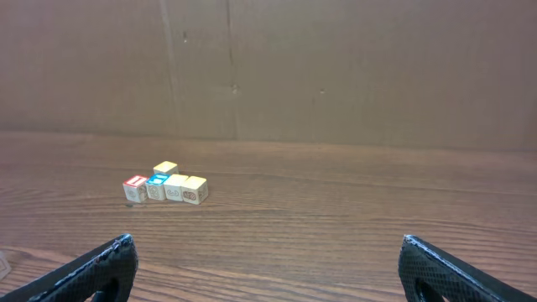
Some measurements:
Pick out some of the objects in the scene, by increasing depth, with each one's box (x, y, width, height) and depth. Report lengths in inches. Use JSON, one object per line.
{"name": "wooden letter block", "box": [180, 176, 29, 29], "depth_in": 16.3}
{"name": "wooden letter block", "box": [123, 175, 25, 27], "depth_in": 16.7}
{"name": "wooden letter block", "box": [164, 174, 25, 27], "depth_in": 16.7}
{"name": "wooden letter block", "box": [145, 174, 24, 26], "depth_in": 16.9}
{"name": "wooden letter block", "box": [154, 161, 25, 14], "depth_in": 18.6}

